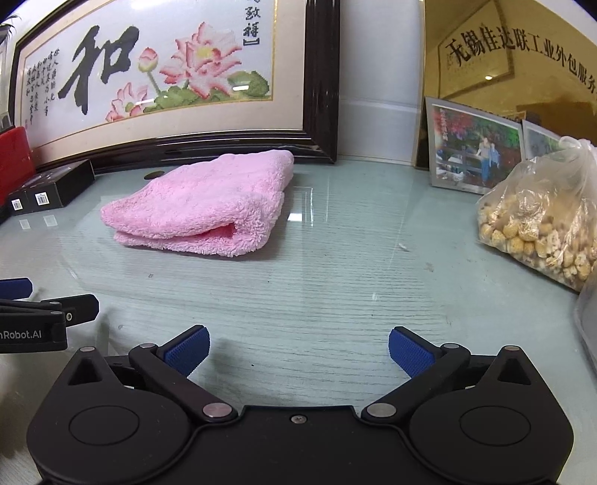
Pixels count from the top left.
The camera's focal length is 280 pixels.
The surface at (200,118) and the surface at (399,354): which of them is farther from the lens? surface at (200,118)
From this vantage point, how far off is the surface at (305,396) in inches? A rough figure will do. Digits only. 5
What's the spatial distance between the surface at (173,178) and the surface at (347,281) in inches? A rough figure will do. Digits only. 9
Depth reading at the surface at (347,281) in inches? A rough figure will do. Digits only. 8
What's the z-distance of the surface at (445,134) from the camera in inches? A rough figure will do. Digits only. 13
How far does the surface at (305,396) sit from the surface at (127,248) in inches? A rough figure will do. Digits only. 8
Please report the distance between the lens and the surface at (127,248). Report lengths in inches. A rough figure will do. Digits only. 9
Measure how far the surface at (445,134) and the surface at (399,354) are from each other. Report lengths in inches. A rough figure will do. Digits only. 14
